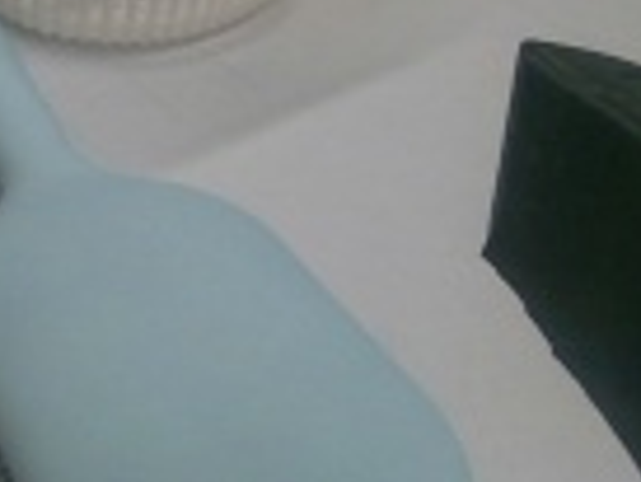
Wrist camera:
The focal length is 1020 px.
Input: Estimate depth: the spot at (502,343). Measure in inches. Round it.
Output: 10 in
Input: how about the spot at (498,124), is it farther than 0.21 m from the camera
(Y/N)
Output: Y
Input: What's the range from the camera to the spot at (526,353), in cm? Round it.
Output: 26 cm
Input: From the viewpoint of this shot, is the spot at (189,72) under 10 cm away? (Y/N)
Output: N
